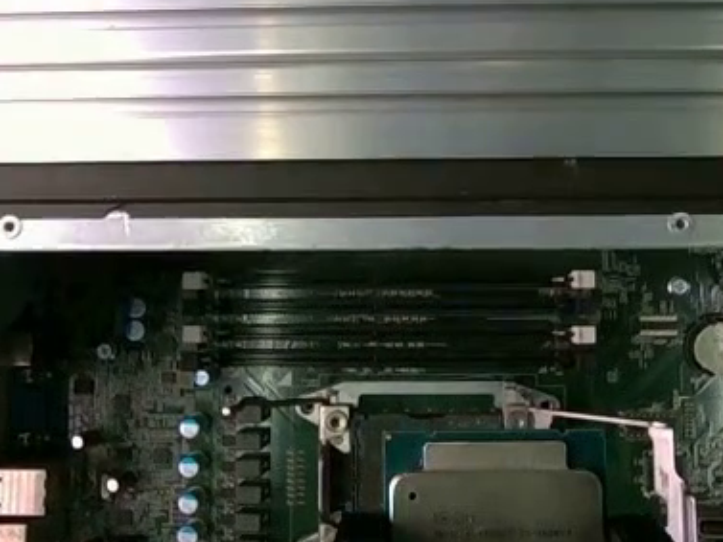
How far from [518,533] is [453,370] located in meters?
0.157

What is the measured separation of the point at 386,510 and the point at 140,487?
0.196 meters

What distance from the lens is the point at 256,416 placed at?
0.304m

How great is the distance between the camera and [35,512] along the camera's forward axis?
292mm

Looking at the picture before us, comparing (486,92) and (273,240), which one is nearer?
(273,240)

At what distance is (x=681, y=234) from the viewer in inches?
5.78

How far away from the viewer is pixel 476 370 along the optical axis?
0.297 meters

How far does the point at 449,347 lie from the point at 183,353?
0.101 meters

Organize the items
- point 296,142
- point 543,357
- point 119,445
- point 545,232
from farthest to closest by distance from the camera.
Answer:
point 296,142, point 119,445, point 543,357, point 545,232

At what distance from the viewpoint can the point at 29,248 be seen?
16.5 cm

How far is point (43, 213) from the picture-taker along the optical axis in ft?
0.536

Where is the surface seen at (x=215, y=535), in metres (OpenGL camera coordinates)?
(-0.056, -0.103, -0.311)

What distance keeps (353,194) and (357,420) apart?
164 mm

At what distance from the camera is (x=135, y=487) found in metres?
0.316

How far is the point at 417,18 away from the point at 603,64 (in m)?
0.084

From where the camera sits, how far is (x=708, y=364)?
0.922 feet

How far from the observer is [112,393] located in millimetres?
318

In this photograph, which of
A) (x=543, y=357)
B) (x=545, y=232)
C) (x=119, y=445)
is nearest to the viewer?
(x=545, y=232)

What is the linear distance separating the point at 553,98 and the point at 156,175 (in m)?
0.213

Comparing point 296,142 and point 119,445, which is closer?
point 119,445

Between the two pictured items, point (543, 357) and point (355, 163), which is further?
point (543, 357)

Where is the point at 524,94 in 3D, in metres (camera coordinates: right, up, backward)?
(0.071, 0.077, -0.324)

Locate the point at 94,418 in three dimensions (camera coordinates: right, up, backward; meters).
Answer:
(-0.106, -0.059, -0.319)
